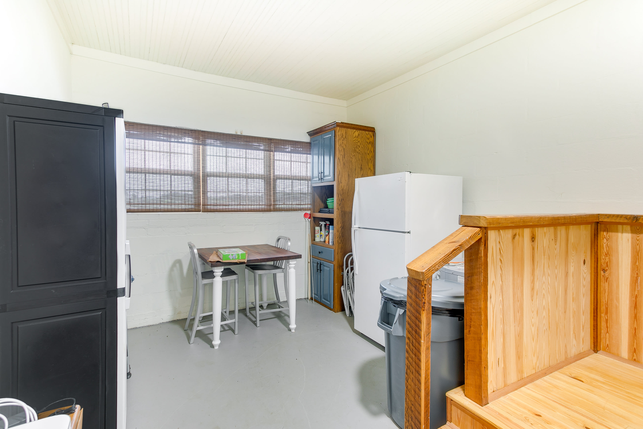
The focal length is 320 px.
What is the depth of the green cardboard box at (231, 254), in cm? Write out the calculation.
Endpoints: (218, 256), (246, 254)
Real size ≈ 27.0 cm
Apparent size = √((246 − 218)² + (256 − 254)²) = 28 px
Depth = focal length × real size ÷ apparent size = 320 × 27.0 ÷ 28 = 308.6 cm
